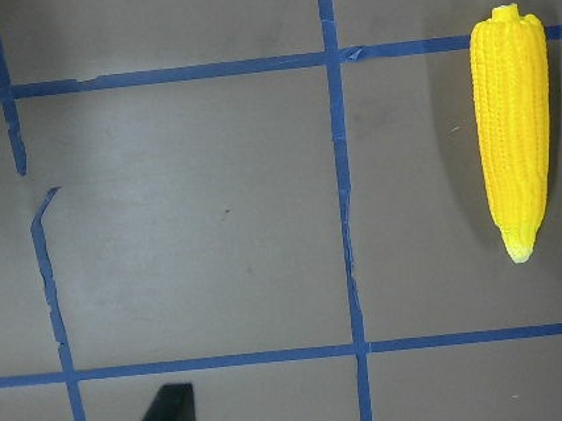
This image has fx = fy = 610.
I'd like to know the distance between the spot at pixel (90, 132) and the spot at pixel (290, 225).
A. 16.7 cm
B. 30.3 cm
A
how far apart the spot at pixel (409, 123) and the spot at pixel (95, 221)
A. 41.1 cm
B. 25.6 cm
B
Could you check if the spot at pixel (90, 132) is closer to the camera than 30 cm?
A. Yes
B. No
B
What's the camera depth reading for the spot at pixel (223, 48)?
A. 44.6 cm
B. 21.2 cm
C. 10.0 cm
A
